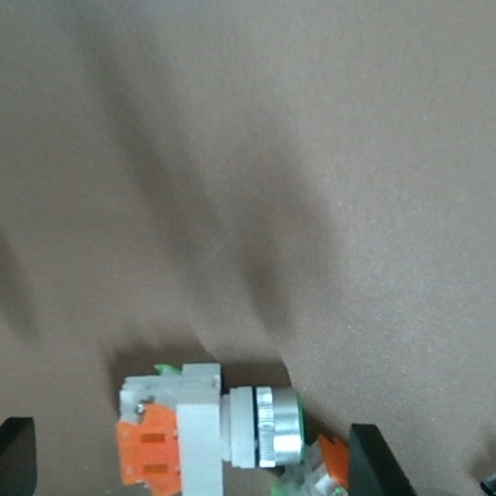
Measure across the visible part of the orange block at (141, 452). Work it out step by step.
Physical size: about 1.9 cm
Endpoints: (119, 454), (177, 449)
Size in the image = sqrt((177 - 119)^2 + (454 - 449)^2) = 58 px
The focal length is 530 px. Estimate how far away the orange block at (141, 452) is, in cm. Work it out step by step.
Depth = focal length * physical size / size in the image = 530 * 1.9 / 58 = 17.4 cm
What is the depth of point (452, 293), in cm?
19.0
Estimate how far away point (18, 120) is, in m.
0.176
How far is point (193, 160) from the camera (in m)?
0.179
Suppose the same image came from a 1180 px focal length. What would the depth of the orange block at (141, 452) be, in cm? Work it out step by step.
Depth = focal length * physical size / size in the image = 1180 * 1.9 / 58 = 38.7 cm
